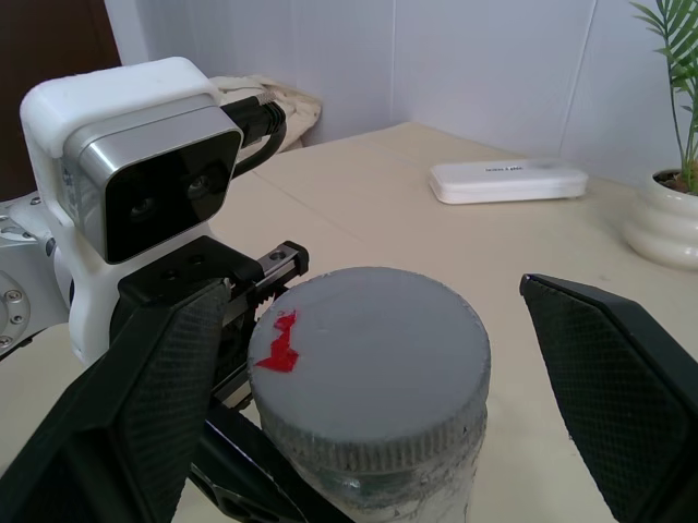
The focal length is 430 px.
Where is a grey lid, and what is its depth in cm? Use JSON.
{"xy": [384, 389], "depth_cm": 7.9}
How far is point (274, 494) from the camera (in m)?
0.091
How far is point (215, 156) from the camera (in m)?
0.115
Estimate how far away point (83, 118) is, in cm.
9.6
